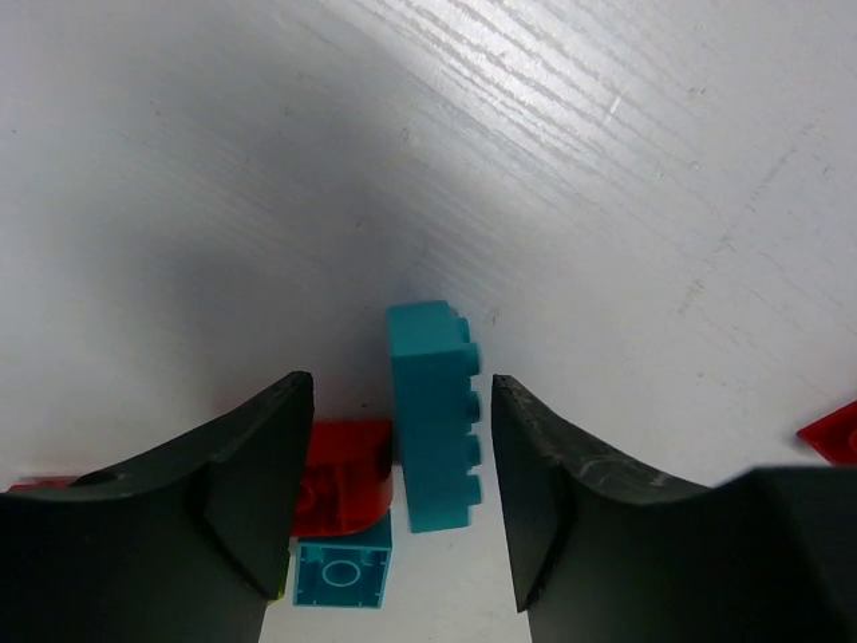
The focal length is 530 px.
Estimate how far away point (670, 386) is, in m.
0.184
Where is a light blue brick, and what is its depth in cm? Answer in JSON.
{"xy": [434, 422], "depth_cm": 14.2}
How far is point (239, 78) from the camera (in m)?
0.131
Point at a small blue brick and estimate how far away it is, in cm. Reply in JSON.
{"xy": [342, 576], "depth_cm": 18.3}
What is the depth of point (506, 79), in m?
0.136
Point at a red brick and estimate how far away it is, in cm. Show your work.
Location: (342, 477)
Opposite edges: (341, 419), (341, 535)
Size in pixels = 535 - 419 = 116 px
Physical size: about 3.6 cm
Distance from the camera = focal length * physical size / size in pixels = 530 * 3.6 / 116 = 16.4 cm
